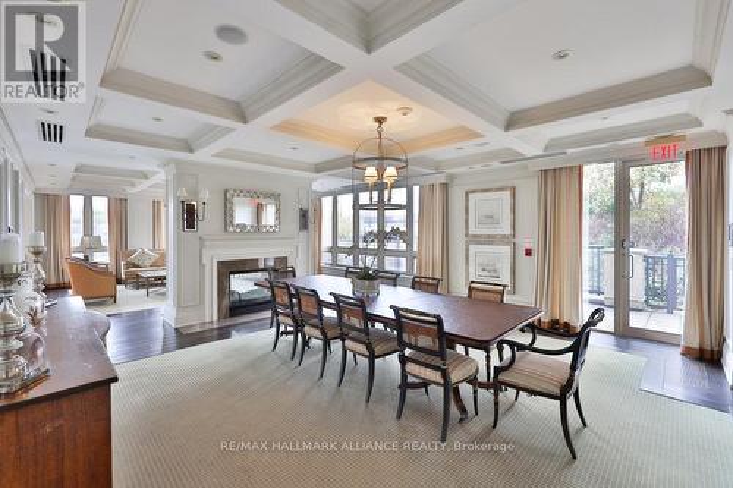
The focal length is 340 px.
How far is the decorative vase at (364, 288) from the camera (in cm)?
367.2
